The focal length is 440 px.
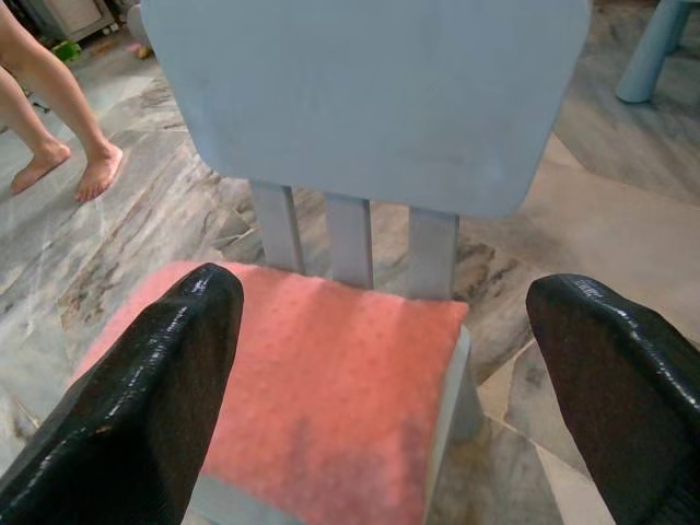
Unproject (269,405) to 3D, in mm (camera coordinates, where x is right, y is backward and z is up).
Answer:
(-73, -396, -130)

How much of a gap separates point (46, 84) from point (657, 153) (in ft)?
4.808

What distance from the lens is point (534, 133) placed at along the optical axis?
328mm

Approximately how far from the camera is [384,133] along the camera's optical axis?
374mm

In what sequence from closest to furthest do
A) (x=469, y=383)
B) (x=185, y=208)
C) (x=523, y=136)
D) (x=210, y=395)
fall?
(x=210, y=395)
(x=523, y=136)
(x=469, y=383)
(x=185, y=208)

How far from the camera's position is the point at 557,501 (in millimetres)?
661

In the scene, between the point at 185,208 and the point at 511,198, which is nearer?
the point at 511,198

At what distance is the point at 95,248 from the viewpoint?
1.126 m

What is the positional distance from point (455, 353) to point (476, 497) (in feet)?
1.083

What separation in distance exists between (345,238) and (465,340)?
0.178 meters

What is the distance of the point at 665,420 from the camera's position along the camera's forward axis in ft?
0.203

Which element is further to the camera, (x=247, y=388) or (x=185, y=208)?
(x=185, y=208)

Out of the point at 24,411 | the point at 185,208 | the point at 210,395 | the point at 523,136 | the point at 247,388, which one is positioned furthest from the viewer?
the point at 185,208

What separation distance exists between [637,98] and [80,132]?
4.799 feet

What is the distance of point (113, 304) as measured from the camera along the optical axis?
3.293ft

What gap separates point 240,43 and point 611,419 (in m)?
0.386

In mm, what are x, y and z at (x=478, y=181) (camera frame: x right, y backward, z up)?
(104, -369, 64)

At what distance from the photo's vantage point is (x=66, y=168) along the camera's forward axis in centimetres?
138.0

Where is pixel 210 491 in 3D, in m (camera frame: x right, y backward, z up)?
(-0.141, -0.442, -0.231)

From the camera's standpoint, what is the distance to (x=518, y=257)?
2.970ft

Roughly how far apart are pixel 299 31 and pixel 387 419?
0.322 metres

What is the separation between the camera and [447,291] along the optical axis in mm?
460

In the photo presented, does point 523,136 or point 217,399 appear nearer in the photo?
point 217,399
